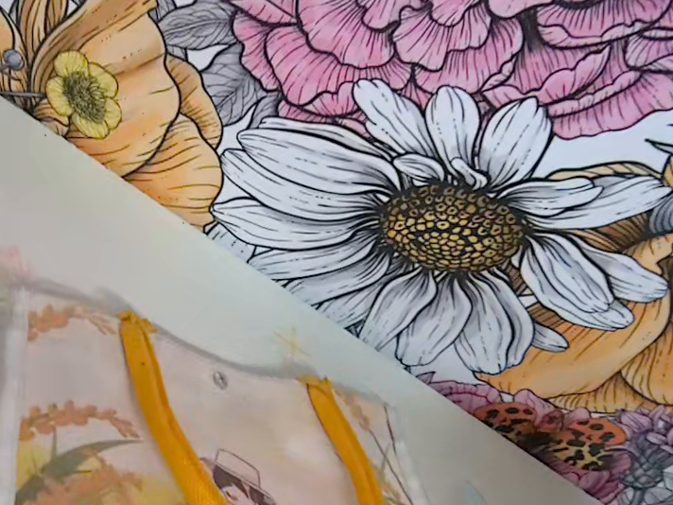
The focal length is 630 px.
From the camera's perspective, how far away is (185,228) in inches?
19.57

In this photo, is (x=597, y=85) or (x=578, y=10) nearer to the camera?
(x=578, y=10)

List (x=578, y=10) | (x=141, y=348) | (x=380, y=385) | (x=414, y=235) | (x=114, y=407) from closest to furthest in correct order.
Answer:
(x=114, y=407)
(x=141, y=348)
(x=578, y=10)
(x=414, y=235)
(x=380, y=385)

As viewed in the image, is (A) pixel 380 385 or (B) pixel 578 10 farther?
(A) pixel 380 385

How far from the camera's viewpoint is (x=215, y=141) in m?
0.464

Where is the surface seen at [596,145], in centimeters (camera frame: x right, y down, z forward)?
(16.0, -6.2, 46.9)

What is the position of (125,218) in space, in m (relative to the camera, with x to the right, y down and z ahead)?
(-0.158, -0.024, 0.453)

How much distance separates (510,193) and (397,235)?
0.083 metres

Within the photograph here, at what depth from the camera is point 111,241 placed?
43.2cm

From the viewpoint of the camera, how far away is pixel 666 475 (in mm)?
708

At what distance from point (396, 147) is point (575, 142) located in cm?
11.1

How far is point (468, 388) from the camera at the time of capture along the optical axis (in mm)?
630

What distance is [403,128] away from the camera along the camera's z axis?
0.460m

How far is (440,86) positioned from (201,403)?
24.5 centimetres

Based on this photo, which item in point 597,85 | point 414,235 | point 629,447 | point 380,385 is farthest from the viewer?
point 629,447

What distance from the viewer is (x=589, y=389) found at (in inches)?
24.78

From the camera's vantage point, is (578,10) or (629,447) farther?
(629,447)

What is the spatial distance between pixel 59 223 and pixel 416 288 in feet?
0.958

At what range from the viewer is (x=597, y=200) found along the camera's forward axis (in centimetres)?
49.6

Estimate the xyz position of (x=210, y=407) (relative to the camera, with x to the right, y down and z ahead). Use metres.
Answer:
(-0.084, 0.095, 0.403)

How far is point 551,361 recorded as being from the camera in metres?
0.605

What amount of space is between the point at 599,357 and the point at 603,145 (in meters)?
0.207

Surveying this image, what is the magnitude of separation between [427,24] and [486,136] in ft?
0.286
